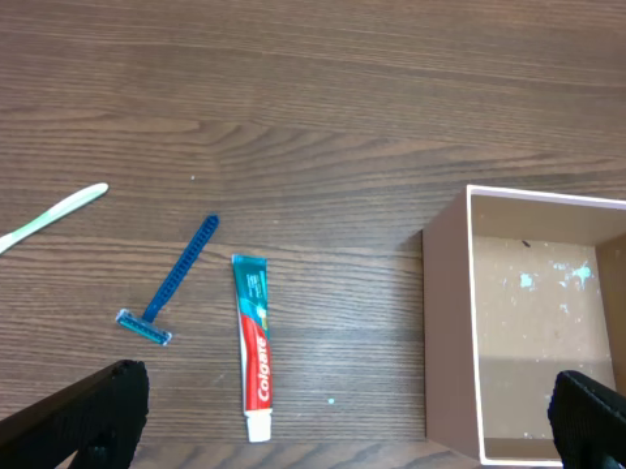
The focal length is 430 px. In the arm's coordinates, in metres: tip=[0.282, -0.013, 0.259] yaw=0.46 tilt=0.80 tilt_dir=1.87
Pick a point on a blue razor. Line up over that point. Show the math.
Blue razor: at (134, 323)
Where the gripper would land: (291, 383)
Offset right in the image ≈ -0.126 m
Offset up in the image ≈ 0.043 m
Image right, in the arm's axes = (cos(yaw), sin(yaw)) = (cos(0.46), sin(0.46)) = (0.896, 0.444)
Image up, in the arm's axes = (-sin(yaw), cos(yaw)) = (-0.444, 0.896)
Move = offset right * image right + offset up * image up = -0.126 * (0.896, 0.444) + 0.043 * (-0.444, 0.896) = (-0.132, -0.017) m
New position = tip + move = (0.282, -0.013) + (-0.132, -0.017) = (0.150, -0.030) m
Length of the move = sqrt((-0.132)^2 + (-0.017)^2) = 0.133 m
Already lined up (within 0.02 m)? 0.133 >= 0.02, so no
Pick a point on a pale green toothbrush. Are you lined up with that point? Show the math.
Pale green toothbrush: at (89, 194)
Where the gripper would land: (291, 383)
Offset right in the image ≈ -0.180 m
Offset up in the image ≈ 0.152 m
Image right, in the arm's axes = (cos(yaw), sin(yaw)) = (cos(0.46), sin(0.46)) = (0.896, 0.444)
Image up, in the arm's axes = (-sin(yaw), cos(yaw)) = (-0.444, 0.896)
Move = offset right * image right + offset up * image up = -0.180 * (0.896, 0.444) + 0.152 * (-0.444, 0.896) = (-0.229, 0.056) m
New position = tip + move = (0.282, -0.013) + (-0.229, 0.056) = (0.053, 0.043) m
Length of the move = sqrt((-0.229)^2 + 0.056^2) = 0.236 m
Lined up (within 0.02 m)? 0.236 >= 0.02, so no
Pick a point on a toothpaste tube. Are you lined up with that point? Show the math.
Toothpaste tube: at (248, 266)
Where the gripper would land: (291, 383)
Offset right in the image ≈ -0.041 m
Offset up in the image ≈ 0.092 m
Image right, in the arm's axes = (cos(yaw), sin(yaw)) = (cos(0.46), sin(0.46)) = (0.896, 0.444)
Image up, in the arm's axes = (-sin(yaw), cos(yaw)) = (-0.444, 0.896)
Move = offset right * image right + offset up * image up = -0.041 * (0.896, 0.444) + 0.092 * (-0.444, 0.896) = (-0.078, 0.064) m
New position = tip + move = (0.282, -0.013) + (-0.078, 0.064) = (0.204, 0.051) m
Length of the move = sqrt((-0.078)^2 + 0.064^2) = 0.101 m
Lined up (within 0.02 m)? 0.101 >= 0.02, so no
